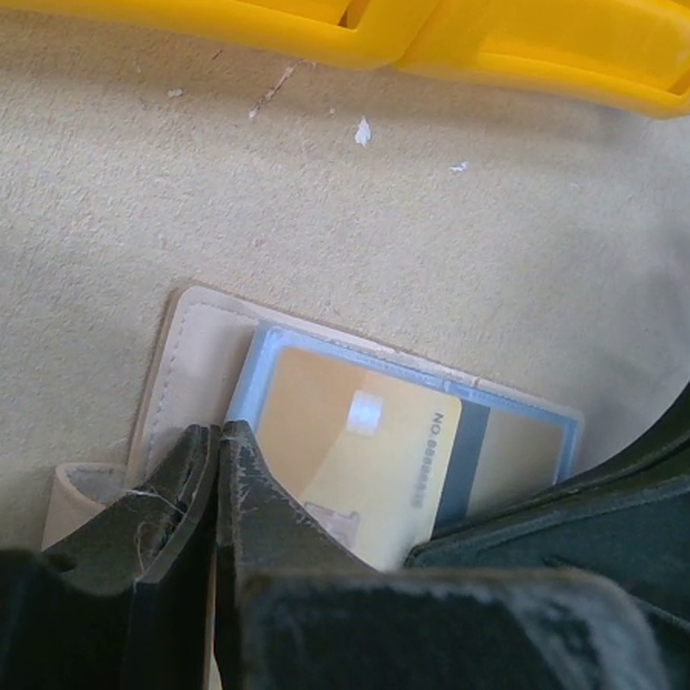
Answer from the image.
Is the yellow plastic bin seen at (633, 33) left or right of the robot hand? Tell me briefly. Answer: Looks like right.
Along the line the hand is pointing, how far ahead of the fingertips does the tan credit card lie in m? Tell me briefly. Answer: 0.015 metres from the fingertips.
lateral delta fingertips to the tan credit card
In m, please. Tell me briefly. Answer: Best guess: 0.034 metres right.
Looking down the gripper's axis, how far ahead of the tips is the yellow plastic bin in m? Tell me briefly. Answer: About 0.079 metres along the axis.
